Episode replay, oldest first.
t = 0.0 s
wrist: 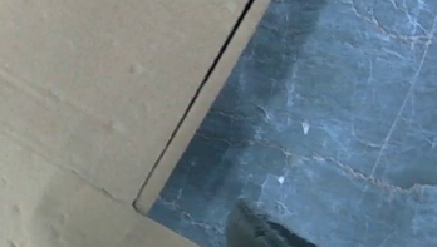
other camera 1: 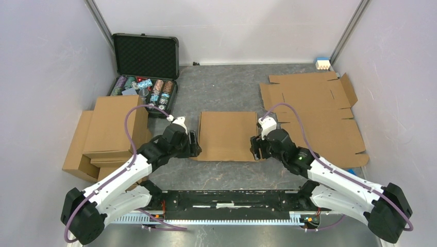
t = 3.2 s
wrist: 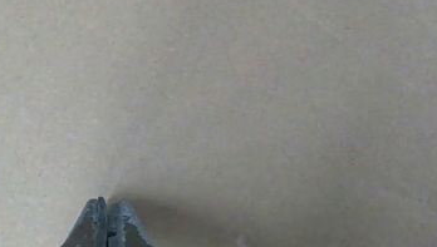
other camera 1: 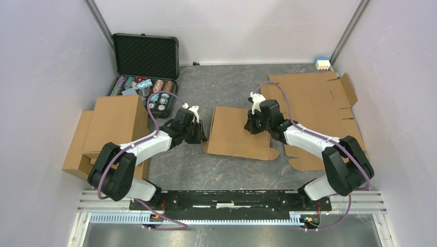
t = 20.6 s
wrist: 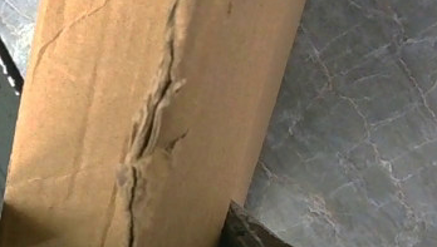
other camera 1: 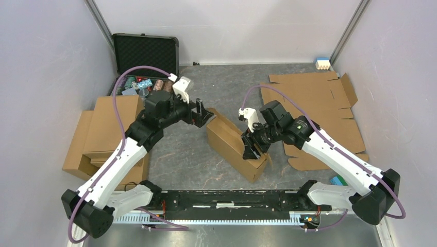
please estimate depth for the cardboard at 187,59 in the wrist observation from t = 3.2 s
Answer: 15.3 centimeters
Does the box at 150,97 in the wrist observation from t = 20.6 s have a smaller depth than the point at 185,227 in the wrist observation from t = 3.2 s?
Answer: yes
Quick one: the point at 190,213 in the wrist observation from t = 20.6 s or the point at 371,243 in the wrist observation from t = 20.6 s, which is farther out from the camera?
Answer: the point at 371,243 in the wrist observation from t = 20.6 s
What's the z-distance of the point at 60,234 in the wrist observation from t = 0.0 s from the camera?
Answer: 17.0 centimeters
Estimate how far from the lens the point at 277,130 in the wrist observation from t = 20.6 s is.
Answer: 30.8 centimeters
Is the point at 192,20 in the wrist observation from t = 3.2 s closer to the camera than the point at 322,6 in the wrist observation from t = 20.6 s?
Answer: yes
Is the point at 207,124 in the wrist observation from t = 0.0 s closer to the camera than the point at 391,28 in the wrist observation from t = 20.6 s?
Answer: yes
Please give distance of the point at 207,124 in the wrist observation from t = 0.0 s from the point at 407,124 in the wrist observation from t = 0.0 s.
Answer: 8.3 centimeters
